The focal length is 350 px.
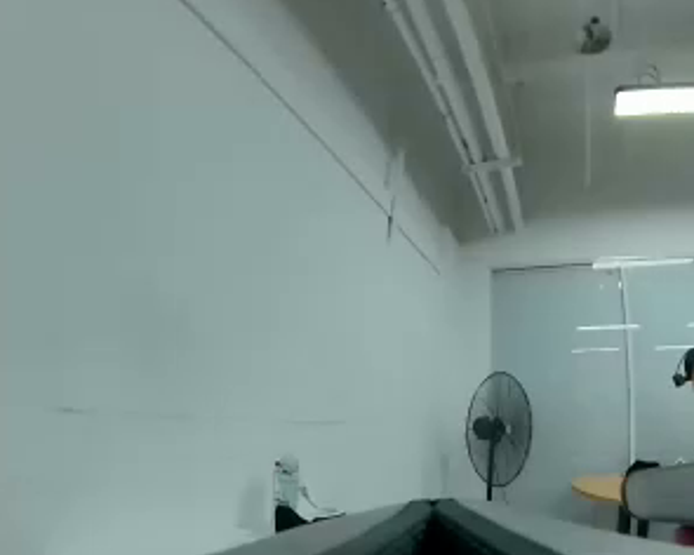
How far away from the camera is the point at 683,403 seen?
6.082 ft

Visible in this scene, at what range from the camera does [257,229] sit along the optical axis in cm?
118.2

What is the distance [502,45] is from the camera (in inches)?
92.14

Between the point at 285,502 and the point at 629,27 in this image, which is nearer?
the point at 285,502

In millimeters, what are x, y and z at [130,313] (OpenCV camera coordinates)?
(-512, 73, 804)

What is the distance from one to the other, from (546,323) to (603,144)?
1906 mm

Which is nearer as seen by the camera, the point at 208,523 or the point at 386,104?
the point at 208,523

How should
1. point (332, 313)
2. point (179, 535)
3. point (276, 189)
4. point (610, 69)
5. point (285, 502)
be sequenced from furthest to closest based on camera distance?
1. point (610, 69)
2. point (332, 313)
3. point (276, 189)
4. point (285, 502)
5. point (179, 535)

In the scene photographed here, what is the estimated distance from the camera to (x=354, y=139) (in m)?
1.744

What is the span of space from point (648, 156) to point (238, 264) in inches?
147.09

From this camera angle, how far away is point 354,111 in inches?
69.43

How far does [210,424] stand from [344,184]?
1.154 metres

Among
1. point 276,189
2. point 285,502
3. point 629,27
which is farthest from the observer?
point 629,27

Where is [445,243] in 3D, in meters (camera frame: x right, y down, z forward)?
(0.830, -0.304, 2.955)

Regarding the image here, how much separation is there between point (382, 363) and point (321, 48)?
5.099 feet

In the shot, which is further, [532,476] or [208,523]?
[532,476]

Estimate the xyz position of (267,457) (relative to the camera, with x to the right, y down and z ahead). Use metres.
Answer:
(-0.283, 0.583, 1.094)

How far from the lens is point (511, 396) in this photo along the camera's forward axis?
7.258 ft

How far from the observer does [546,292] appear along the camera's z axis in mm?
2732

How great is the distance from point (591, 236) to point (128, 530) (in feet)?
11.470

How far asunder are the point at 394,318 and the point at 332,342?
0.597 m

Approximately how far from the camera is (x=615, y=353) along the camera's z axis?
7.450 ft

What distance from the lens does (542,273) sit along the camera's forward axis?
110.61 inches
